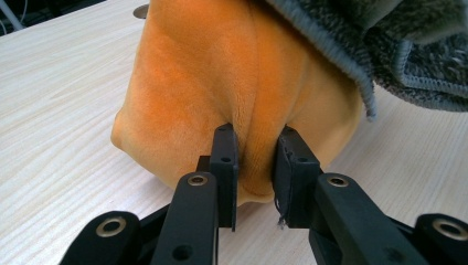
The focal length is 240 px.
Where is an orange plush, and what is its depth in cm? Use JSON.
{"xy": [230, 69], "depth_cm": 10.6}
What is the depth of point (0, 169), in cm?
18.0
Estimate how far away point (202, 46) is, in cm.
11.0
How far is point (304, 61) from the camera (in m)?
0.108
